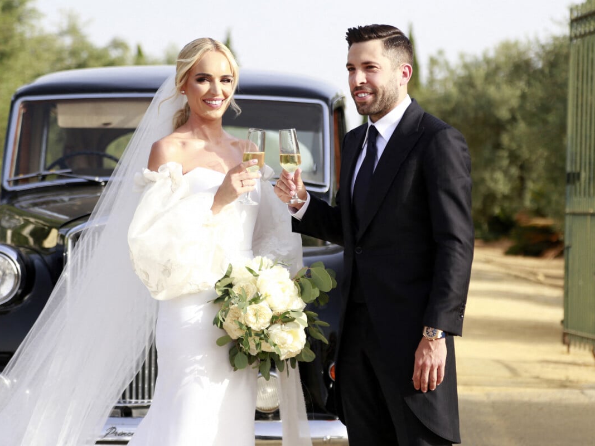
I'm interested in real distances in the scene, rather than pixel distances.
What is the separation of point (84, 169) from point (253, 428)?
8.01ft

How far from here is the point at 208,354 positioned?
3095 millimetres

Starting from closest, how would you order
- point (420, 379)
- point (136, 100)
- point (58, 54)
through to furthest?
point (420, 379) → point (136, 100) → point (58, 54)

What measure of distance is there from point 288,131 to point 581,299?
5873mm

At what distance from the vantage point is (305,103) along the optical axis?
502 cm

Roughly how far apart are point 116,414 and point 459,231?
2.09 metres

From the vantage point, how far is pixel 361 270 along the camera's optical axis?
2.88 m

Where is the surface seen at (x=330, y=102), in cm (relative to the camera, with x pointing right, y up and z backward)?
(22, 77, -505)

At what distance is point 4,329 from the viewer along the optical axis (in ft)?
12.9

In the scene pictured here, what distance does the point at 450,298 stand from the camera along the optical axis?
2642 mm

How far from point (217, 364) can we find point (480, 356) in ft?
21.3

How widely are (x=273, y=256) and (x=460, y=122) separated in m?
29.2

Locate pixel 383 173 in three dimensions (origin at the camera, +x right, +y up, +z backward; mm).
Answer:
(311, 179, -2842)

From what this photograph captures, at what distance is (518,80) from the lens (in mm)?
27741

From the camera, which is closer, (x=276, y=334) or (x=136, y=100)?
(x=276, y=334)

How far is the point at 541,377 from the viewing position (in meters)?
7.79

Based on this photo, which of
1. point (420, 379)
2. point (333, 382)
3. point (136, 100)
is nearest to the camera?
point (420, 379)

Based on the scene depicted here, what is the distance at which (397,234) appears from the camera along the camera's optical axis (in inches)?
111

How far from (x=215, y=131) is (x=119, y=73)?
2122mm

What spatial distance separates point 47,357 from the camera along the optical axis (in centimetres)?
367

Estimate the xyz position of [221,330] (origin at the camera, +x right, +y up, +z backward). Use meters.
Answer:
(-0.30, -0.43, -3.12)

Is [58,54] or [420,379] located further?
[58,54]
